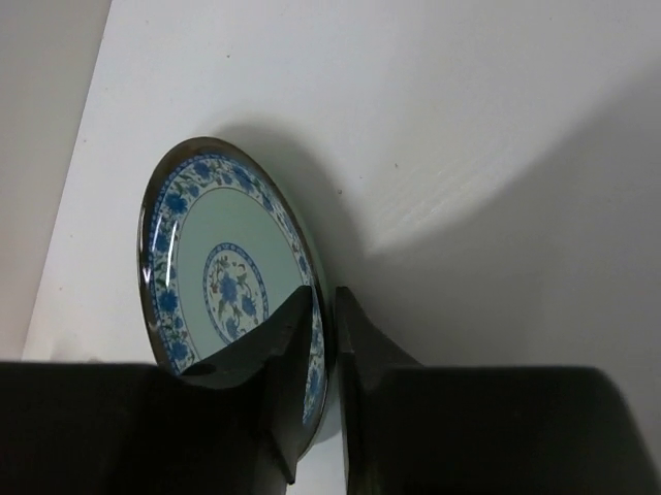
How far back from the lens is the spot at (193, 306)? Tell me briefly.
The spot at (193, 306) sits 20.6 centimetres from the camera.

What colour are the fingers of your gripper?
My gripper's fingers are black.

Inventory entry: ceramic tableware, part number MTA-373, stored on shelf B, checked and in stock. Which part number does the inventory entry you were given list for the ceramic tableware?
The part number listed is MTA-373.

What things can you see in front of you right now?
A patterned plate, a pale surface, gripper fingers

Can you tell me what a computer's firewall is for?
A firewall monitors network traffic and blocks connections that its rules don't allow.

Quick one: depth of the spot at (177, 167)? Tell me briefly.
The distance from the camera to the spot at (177, 167) is 18.6 centimetres.

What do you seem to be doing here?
Gripping a plate by its edge

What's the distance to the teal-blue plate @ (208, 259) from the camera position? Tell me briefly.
From where the picture was taken, the teal-blue plate @ (208, 259) is about 19.1 centimetres away.

